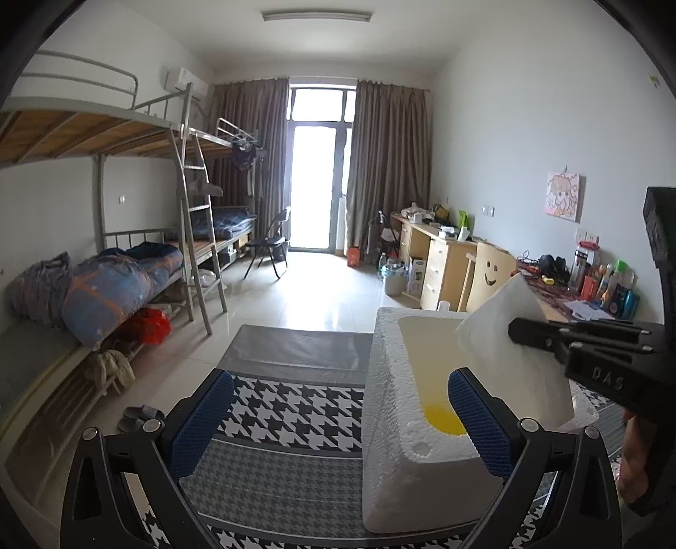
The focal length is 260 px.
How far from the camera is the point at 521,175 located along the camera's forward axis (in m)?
1.477

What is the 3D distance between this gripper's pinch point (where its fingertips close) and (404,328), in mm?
136

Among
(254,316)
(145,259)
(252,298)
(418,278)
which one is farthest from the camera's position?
(418,278)

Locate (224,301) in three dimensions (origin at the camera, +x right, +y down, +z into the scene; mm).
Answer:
(-964, 62, 2038)

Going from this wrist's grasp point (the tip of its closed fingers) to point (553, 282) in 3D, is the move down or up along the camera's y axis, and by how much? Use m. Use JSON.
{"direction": "up", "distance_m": 0.092}

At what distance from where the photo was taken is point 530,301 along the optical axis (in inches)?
5.80

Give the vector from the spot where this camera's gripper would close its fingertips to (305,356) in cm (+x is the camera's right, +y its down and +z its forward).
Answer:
(-6.0, 7.4, 30.9)

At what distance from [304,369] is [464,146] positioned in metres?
2.956

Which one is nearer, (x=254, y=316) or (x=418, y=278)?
(x=254, y=316)

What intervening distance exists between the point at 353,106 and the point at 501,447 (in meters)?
4.153

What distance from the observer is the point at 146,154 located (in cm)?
183.4

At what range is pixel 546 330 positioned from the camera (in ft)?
0.423

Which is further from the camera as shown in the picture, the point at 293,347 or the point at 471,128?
the point at 471,128

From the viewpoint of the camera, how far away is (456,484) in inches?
4.67

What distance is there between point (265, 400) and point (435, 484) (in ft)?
0.895

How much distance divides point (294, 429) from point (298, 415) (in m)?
0.024

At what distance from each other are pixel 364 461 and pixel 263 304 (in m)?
2.153

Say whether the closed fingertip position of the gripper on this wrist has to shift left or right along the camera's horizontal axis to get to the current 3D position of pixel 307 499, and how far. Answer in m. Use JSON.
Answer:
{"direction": "left", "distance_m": 0.033}

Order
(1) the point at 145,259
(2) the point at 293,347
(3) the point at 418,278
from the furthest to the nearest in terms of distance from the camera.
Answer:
(3) the point at 418,278, (1) the point at 145,259, (2) the point at 293,347

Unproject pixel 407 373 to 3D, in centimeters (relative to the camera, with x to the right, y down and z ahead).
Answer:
(4.6, 5.5, 17.0)

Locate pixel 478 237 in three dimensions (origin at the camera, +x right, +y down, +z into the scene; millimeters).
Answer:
(1330, -548, 2216)

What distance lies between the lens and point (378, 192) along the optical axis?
3.479 meters

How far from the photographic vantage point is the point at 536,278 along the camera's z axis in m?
1.045

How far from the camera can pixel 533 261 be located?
1277mm

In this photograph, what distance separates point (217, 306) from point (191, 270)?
44.7 cm

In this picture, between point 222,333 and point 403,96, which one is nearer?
point 222,333

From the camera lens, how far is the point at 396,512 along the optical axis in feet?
0.452
